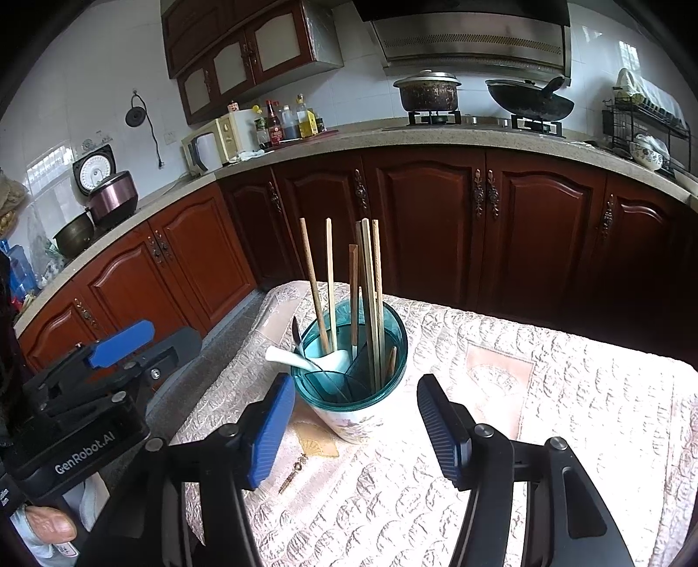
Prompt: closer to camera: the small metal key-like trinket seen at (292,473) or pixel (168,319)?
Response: small metal key-like trinket seen at (292,473)

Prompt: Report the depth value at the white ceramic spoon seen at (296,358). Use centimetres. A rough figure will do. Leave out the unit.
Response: 25

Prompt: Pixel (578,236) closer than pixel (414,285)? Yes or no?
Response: Yes

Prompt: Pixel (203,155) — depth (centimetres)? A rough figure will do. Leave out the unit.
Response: 105

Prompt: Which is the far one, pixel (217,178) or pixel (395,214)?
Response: pixel (217,178)

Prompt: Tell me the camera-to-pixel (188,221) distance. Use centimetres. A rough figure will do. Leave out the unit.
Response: 102

